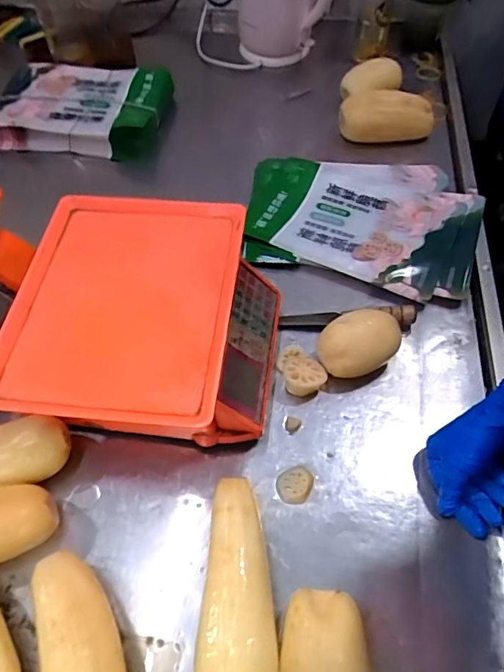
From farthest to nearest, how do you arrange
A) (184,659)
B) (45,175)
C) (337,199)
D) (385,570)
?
(45,175), (337,199), (385,570), (184,659)

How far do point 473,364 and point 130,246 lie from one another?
1.444ft

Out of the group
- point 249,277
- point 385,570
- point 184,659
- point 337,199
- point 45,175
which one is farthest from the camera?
point 45,175

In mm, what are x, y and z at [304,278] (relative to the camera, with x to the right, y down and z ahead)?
(74, -80, 681)

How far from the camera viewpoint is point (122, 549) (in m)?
0.486

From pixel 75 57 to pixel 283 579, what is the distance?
89.3cm

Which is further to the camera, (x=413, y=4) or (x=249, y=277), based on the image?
(x=413, y=4)

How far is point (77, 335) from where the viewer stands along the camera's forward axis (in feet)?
1.631

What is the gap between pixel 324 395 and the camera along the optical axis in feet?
1.919

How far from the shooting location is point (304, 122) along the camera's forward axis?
2.853 ft

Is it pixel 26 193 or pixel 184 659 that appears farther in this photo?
pixel 26 193

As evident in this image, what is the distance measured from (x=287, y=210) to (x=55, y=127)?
1.333 feet

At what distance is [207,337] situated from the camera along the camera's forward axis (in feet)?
1.627

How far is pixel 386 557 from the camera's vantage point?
48.5 cm

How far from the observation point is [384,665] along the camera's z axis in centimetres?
43.0

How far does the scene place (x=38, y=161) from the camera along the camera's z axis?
2.678ft

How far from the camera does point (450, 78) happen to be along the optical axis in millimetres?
899

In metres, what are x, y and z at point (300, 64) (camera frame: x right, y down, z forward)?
(0.086, -0.484, 0.886)

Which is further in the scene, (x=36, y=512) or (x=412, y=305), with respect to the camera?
(x=412, y=305)

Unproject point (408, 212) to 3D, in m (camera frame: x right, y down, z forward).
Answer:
(0.230, -0.180, 0.717)

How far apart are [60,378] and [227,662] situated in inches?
11.72

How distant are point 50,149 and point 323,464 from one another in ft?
2.181

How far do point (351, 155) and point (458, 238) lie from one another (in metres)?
0.226
